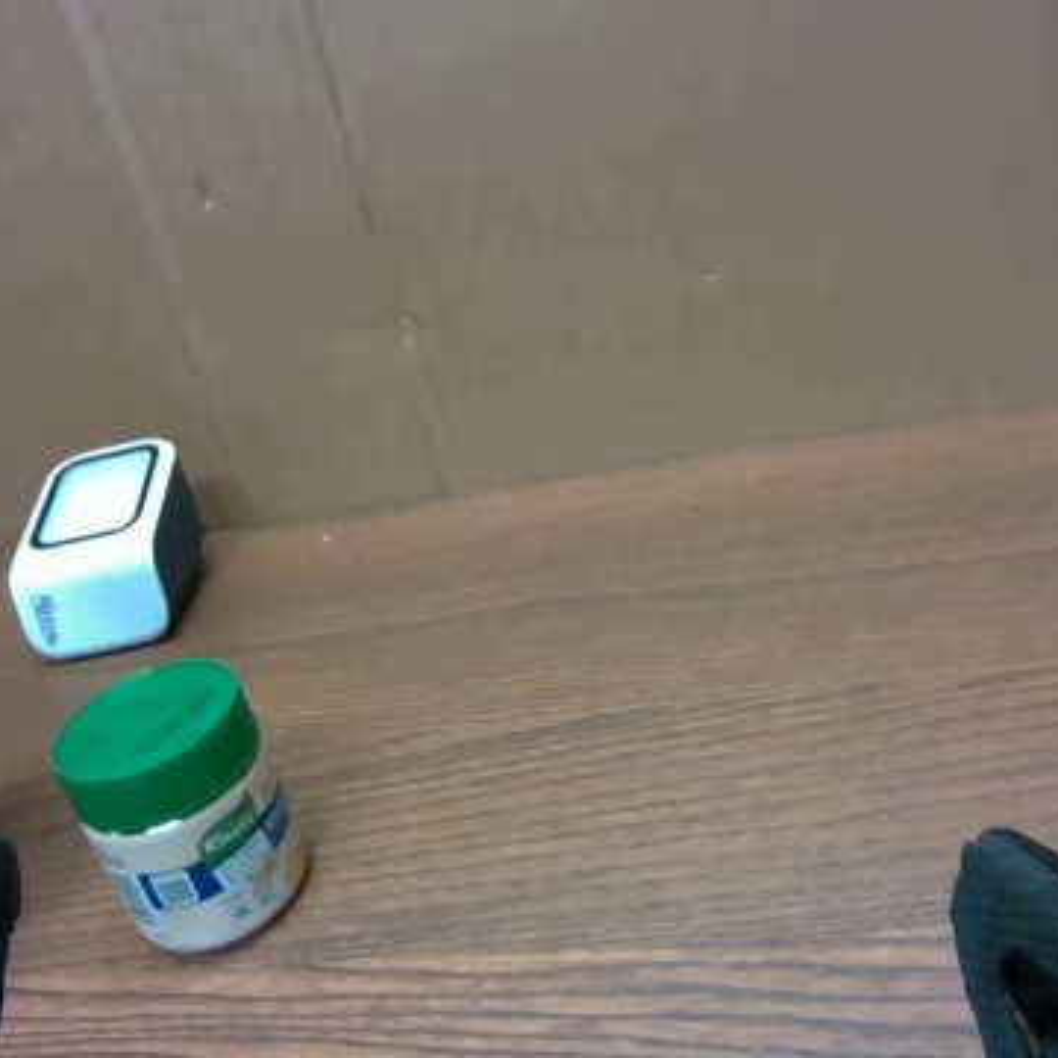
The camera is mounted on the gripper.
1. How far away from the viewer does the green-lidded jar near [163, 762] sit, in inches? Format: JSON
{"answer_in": 11.9}
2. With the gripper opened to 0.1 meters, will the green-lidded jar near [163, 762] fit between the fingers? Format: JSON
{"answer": true}
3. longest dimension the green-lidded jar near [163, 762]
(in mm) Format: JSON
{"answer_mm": 100}
